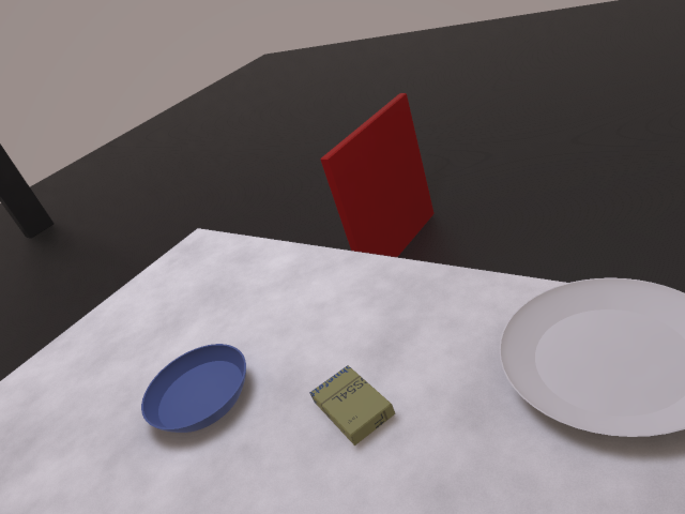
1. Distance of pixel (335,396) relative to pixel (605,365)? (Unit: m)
~0.199 metres
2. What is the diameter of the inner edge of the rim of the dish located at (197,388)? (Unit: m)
~0.094 metres
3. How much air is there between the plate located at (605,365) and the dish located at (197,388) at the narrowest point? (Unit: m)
~0.213 metres
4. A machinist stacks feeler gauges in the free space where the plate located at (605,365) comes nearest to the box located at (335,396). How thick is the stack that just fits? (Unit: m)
~0.085 metres
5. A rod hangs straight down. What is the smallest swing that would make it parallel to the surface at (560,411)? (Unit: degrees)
~63°
